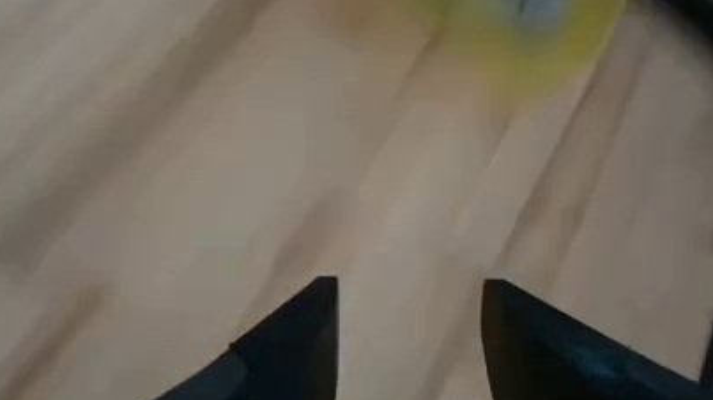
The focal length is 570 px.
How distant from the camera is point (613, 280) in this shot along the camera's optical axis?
18.52 inches

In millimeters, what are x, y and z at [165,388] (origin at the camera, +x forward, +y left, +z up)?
(333, 111, -110)

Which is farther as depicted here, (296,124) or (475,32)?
(475,32)

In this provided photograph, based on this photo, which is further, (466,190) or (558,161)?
(558,161)

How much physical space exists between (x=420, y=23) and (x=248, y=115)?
0.173 m

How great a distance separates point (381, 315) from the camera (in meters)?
0.391

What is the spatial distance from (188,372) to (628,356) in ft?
1.018

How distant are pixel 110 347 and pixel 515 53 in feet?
1.298

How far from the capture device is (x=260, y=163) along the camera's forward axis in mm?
395

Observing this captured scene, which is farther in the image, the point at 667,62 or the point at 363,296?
the point at 667,62

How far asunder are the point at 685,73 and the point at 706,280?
21.7 centimetres

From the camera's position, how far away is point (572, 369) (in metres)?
0.069

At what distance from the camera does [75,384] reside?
318 millimetres

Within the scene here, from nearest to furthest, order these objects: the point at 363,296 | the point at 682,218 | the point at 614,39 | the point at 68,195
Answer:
1. the point at 68,195
2. the point at 363,296
3. the point at 682,218
4. the point at 614,39

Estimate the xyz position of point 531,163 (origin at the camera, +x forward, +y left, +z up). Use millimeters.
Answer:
(477, -146, 30)

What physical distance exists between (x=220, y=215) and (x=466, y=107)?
22.0 centimetres

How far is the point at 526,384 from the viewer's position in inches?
3.25

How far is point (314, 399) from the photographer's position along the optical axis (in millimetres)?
78

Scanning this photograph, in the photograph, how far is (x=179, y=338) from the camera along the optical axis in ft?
1.126

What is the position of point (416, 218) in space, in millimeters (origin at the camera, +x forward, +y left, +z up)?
(424, -45, -14)

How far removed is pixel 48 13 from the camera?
0.375 meters

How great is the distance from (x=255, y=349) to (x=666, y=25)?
25.63 inches

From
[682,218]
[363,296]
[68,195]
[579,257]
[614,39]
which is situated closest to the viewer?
[68,195]
